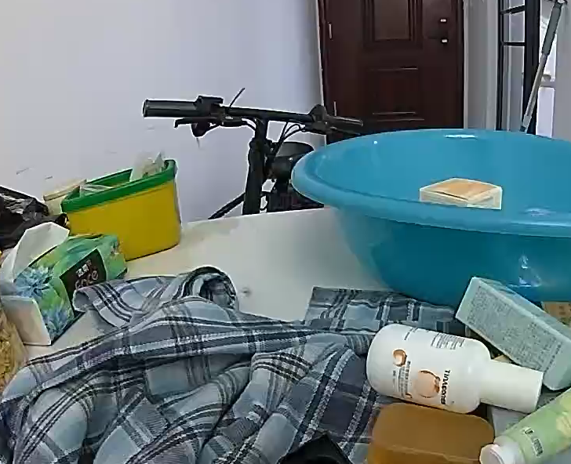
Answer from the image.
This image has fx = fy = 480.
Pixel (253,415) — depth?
8.9 inches
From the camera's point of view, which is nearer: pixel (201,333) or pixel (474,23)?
Pixel (201,333)
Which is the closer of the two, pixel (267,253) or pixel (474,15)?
Pixel (267,253)
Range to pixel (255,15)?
86.4 inches
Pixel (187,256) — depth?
20.9 inches
